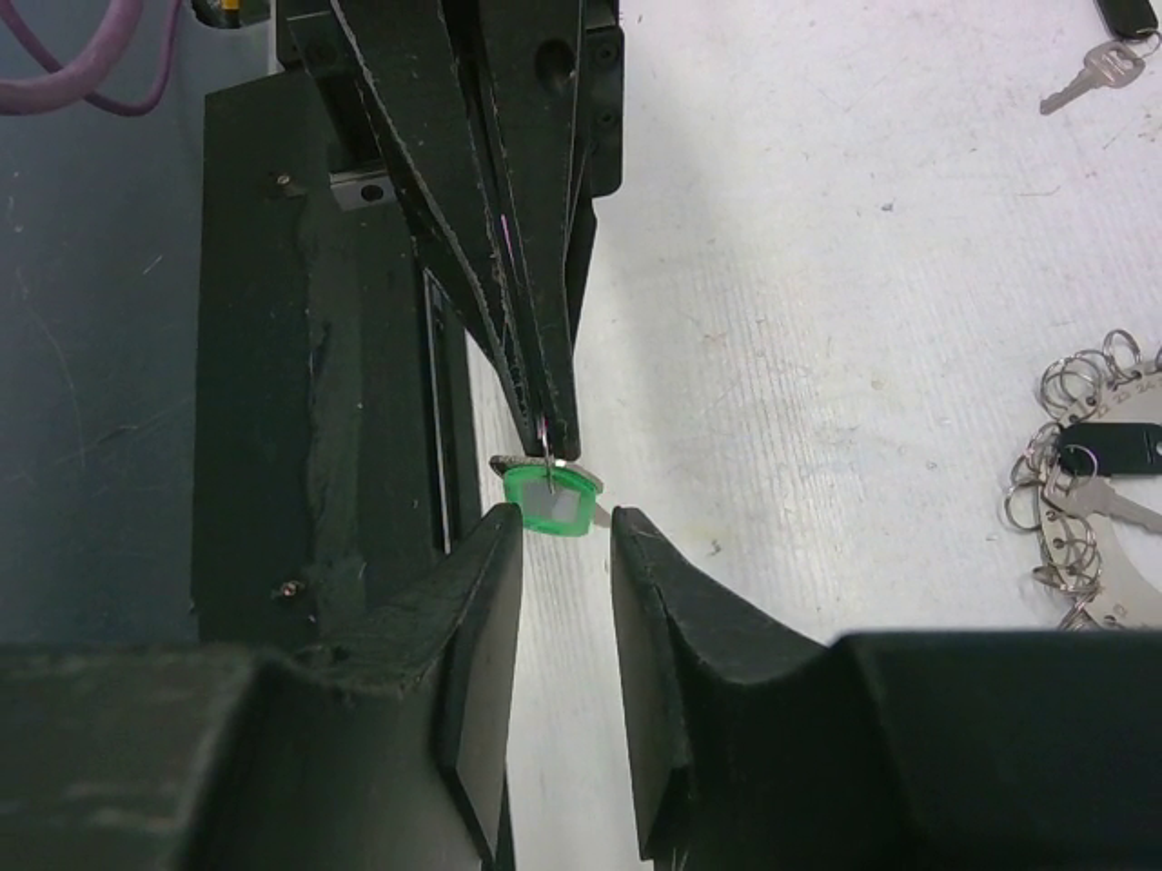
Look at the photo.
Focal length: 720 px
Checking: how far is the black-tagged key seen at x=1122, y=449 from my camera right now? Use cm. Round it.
Roughly 29 cm from the viewpoint.
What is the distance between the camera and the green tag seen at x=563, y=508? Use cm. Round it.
Somewhere near 16 cm.
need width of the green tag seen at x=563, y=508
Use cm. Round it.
I'd say 2 cm.
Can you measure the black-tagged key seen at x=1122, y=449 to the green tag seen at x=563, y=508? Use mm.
They're about 266 mm apart.
